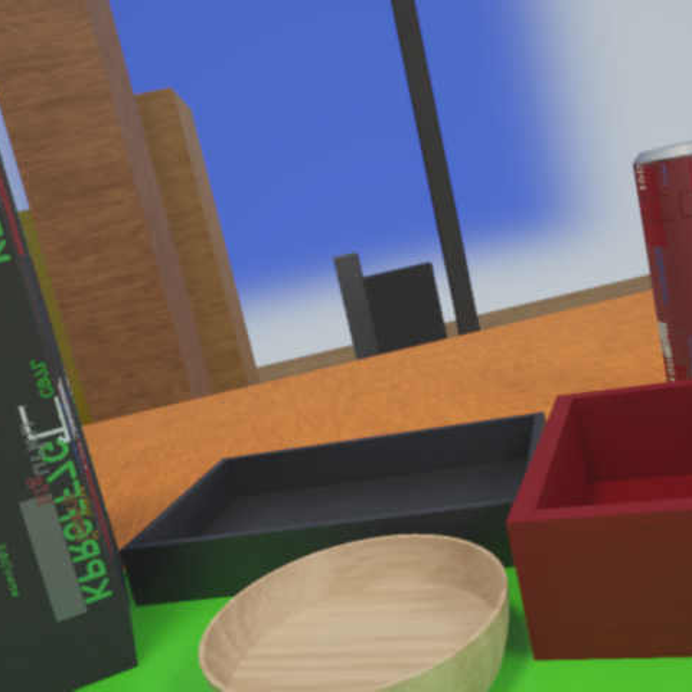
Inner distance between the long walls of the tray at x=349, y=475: 9.6 cm
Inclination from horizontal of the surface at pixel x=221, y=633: 82 deg
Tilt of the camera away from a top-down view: 80 deg
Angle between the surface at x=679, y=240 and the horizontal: 90 deg
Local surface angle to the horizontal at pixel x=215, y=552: 90 deg
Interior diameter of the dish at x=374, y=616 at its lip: 9.4 cm
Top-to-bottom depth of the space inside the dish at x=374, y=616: 1.6 cm
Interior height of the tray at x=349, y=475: 2.1 cm
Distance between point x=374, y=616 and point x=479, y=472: 12.9 cm
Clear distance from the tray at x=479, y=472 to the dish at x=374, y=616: 0.9 cm
